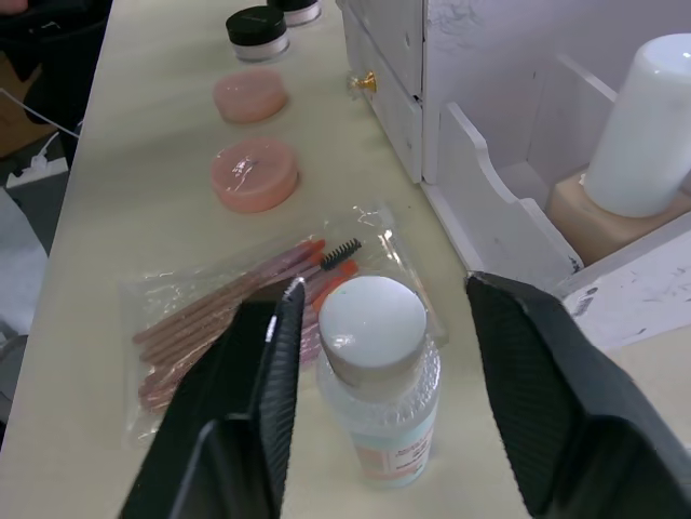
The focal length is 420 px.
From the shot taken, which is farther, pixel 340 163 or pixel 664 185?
pixel 340 163

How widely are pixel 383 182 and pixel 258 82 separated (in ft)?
0.48

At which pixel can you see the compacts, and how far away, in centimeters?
[258, 30], 34.6 centimeters

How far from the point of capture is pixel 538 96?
0.651ft

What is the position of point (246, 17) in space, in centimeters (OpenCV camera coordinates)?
(-8.7, -20.4, 36.2)

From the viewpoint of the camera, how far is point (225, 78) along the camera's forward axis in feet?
1.10

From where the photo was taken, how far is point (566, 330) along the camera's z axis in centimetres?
6.7

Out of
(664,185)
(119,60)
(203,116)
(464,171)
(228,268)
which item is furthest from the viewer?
(119,60)

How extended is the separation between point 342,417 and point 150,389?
0.12 m

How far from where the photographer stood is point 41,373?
0.636ft

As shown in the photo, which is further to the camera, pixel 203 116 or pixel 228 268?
pixel 203 116

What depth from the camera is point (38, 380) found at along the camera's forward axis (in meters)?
0.19

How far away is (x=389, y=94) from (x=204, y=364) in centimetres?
21.1

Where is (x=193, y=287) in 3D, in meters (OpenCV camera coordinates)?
(-0.078, 0.016, 0.216)

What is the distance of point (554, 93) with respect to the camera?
0.19m

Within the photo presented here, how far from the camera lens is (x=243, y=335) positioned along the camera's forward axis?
0.233 feet

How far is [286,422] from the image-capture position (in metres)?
0.07

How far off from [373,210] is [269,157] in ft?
0.25
